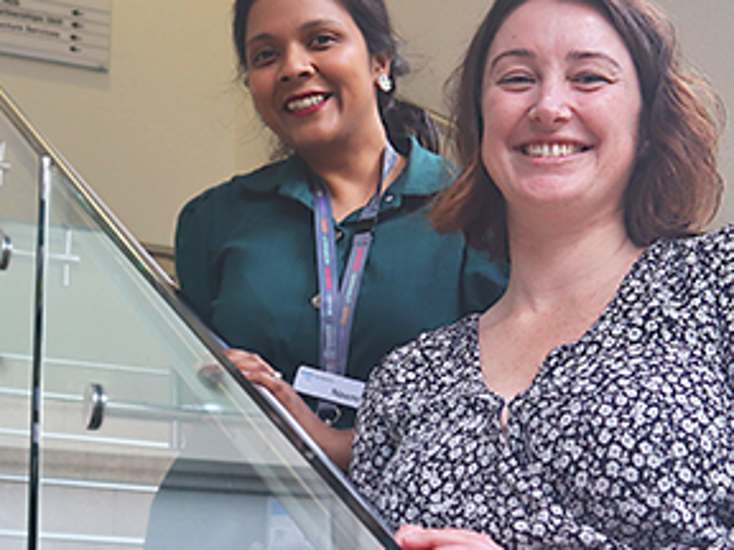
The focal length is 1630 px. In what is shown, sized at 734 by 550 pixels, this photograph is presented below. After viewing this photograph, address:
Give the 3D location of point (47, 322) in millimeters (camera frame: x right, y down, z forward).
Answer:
(-367, 56, 1941)

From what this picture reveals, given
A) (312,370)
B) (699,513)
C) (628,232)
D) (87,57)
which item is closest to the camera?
(699,513)

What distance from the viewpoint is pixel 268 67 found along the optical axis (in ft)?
7.82

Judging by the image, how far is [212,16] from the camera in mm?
6879

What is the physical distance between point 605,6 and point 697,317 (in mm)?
402

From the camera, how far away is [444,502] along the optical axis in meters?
1.46

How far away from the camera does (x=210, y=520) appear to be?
54.3 inches

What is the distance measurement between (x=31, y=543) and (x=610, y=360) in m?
0.72

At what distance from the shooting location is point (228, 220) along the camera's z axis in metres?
2.34

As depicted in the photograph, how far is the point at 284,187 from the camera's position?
7.56ft

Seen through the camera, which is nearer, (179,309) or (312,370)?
(179,309)

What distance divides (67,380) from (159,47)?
4986 millimetres

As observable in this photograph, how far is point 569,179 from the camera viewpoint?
1645 millimetres

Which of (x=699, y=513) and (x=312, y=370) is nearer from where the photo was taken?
(x=699, y=513)

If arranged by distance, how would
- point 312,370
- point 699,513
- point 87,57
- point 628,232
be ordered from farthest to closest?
point 87,57, point 312,370, point 628,232, point 699,513

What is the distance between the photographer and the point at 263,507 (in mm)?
1306

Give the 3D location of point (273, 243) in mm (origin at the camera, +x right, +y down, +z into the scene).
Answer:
(-125, -43, 2260)

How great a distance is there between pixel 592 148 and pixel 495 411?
1.04 feet

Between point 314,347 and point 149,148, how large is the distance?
446 cm

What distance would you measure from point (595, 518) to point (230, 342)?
94 cm

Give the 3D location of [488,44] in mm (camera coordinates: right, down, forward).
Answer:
(134, -253, 1798)

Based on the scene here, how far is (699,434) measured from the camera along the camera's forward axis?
1.38 m
